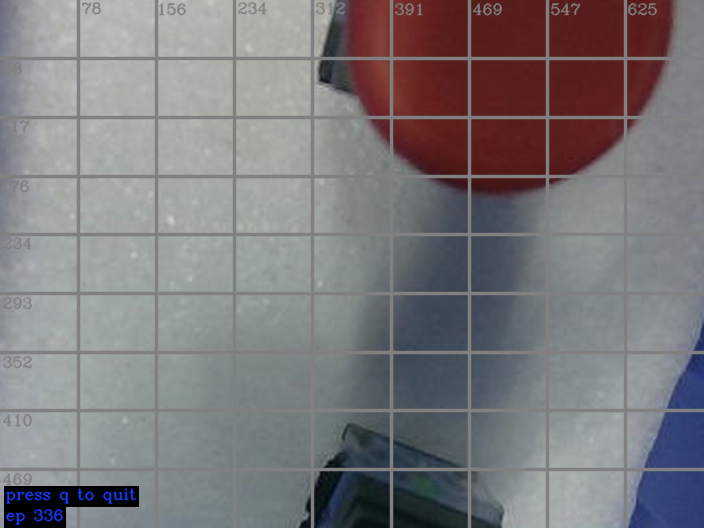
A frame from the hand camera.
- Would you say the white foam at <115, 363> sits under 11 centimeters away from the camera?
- No
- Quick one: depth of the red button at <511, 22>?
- 10.5 centimeters
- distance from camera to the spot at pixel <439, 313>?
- 21.5 centimeters
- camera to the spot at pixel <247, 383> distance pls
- 21.5 centimeters
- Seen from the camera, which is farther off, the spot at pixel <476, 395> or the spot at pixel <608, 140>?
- The spot at pixel <476, 395>
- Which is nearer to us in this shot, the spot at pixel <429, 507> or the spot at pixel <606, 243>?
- The spot at pixel <429, 507>
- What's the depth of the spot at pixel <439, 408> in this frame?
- 22.0 centimeters
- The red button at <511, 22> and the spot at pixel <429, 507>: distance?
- 10.3 centimeters
